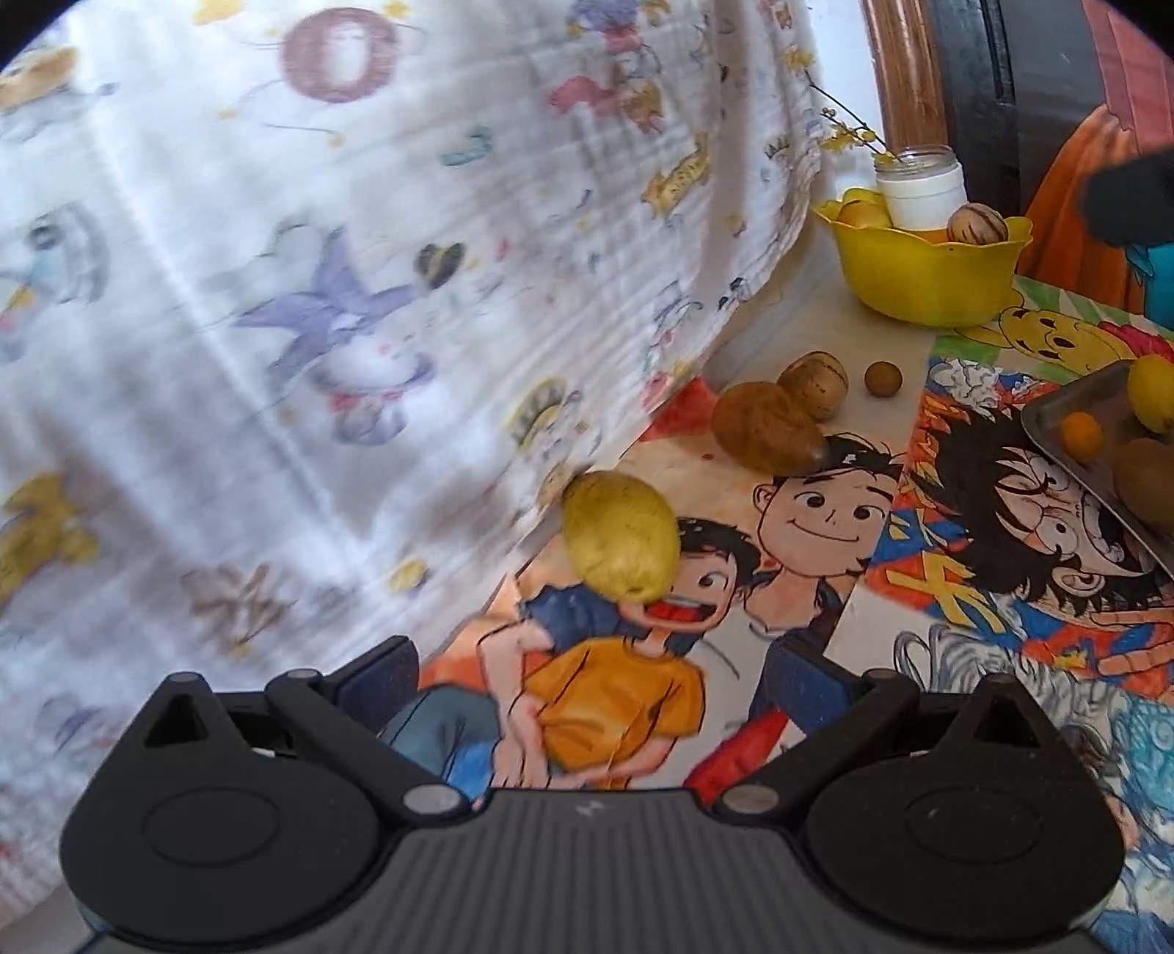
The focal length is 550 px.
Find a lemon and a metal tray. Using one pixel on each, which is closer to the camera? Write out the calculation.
Lemon: at (621, 534), depth ≈ 23.5 cm
Metal tray: at (1045, 439), depth ≈ 26.0 cm
Comparison: 23.5 < 26.0
Closer: lemon
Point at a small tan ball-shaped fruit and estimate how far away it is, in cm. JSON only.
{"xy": [976, 223], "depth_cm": 30.0}
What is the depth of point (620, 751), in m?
0.205
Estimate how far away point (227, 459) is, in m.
0.126
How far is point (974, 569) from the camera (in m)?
0.223
